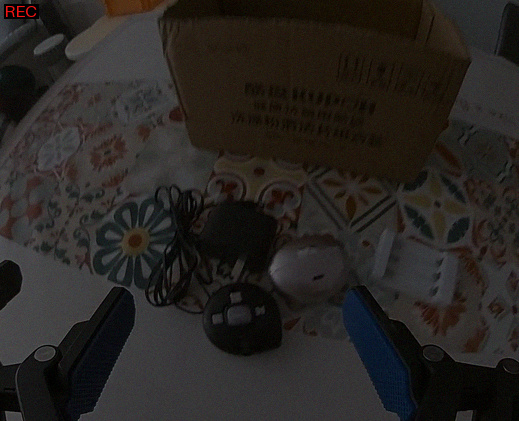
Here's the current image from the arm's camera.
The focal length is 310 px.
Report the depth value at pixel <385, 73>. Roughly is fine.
19 centimeters
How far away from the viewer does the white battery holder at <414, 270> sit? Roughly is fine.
22 centimeters
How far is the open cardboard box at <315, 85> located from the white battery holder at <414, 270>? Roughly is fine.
16 centimeters
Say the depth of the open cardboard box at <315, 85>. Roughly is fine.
21 centimeters
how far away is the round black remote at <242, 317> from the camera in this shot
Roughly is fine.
20 centimeters
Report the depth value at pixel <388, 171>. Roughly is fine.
27 centimeters
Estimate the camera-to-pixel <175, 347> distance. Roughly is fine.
21 centimeters
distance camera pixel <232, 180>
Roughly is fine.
29 centimeters
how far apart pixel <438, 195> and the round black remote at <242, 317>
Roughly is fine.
23 centimeters
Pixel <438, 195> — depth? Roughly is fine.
28 centimeters
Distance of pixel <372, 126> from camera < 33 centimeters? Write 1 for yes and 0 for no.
1
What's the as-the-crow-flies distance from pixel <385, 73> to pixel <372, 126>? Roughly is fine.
5 centimeters
